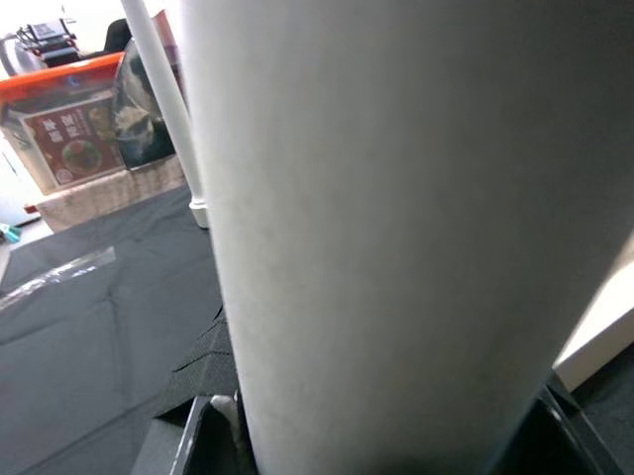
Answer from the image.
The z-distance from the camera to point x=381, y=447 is 6.3 centimeters.
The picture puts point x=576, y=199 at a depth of 4.4 centimeters.
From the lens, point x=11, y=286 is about 59.7 centimeters away.
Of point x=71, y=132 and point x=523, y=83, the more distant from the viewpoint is point x=71, y=132.
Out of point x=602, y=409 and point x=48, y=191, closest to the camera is point x=602, y=409.
